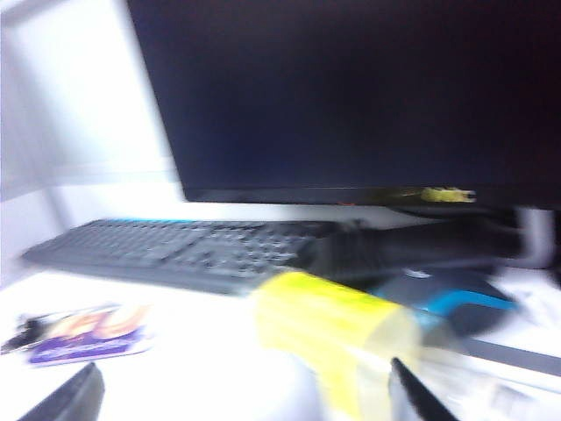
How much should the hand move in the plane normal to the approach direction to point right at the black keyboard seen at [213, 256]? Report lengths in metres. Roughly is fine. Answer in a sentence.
In the gripper's frame, pointing the fingers straight at the black keyboard seen at [213, 256] calls for a shift of 0.07m to the left and 0.17m down.
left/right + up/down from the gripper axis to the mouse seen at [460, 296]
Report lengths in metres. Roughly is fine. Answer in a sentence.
To center the mouse seen at [460, 296] on the tool axis, the gripper moves 0.12m to the right and 0.09m down.
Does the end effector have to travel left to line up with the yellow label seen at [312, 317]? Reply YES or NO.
NO.
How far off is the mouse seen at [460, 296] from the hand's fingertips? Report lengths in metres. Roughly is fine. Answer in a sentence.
Measured from the fingertips, the mouse seen at [460, 296] is 0.19m away.
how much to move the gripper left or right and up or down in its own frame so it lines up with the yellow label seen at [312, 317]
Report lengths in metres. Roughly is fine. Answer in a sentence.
The sideways and vertical offset from the gripper's axis to the yellow label seen at [312, 317] is 0.02m to the right and 0.09m down.
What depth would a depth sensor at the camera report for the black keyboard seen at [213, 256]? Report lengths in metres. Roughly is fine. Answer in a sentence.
The distance from the camera to the black keyboard seen at [213, 256] comes out to 0.41m.
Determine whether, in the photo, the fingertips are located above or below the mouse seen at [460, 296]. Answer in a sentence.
In the photo, the fingertips are below the mouse seen at [460, 296].
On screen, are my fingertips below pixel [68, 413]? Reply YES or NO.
NO.
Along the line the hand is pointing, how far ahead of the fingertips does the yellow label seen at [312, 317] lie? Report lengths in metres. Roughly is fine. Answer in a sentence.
The fingertips would draw even with the yellow label seen at [312, 317] after a forward move of 0.10m.
